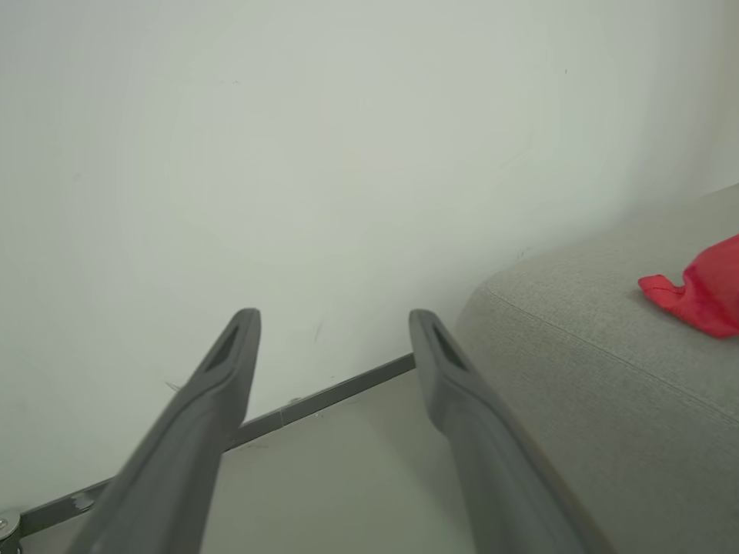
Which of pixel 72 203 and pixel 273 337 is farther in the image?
pixel 273 337

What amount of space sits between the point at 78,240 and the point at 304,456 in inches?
20.87

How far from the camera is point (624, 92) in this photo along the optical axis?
945 mm

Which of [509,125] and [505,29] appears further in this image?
[509,125]

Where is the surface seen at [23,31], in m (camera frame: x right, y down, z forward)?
(-0.387, -0.276, 0.374)

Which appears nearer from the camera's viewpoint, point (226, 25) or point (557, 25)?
point (226, 25)

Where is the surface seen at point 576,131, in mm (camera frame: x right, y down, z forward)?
(484, -340, 911)

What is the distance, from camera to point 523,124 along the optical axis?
0.81 meters

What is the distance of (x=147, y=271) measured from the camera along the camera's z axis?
1.773 feet

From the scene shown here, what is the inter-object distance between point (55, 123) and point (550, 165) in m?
0.94

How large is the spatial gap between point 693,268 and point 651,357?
0.390 feet

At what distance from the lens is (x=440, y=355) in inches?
3.51

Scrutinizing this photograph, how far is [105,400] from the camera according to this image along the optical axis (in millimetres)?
577

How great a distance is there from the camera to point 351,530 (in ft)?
1.96

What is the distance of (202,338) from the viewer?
625 mm

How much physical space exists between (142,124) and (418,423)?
70.4cm

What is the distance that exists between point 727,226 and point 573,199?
406 mm

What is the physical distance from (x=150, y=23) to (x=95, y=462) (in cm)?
67.7

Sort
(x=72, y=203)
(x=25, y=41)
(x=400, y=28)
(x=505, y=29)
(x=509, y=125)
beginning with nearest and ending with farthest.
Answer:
1. (x=25, y=41)
2. (x=72, y=203)
3. (x=400, y=28)
4. (x=505, y=29)
5. (x=509, y=125)

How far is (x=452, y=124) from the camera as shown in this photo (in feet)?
2.36

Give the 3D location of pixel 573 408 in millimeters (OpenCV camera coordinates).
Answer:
(232, 152, 454)

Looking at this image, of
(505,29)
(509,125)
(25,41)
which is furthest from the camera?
(509,125)

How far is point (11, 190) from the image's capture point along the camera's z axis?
42.2cm
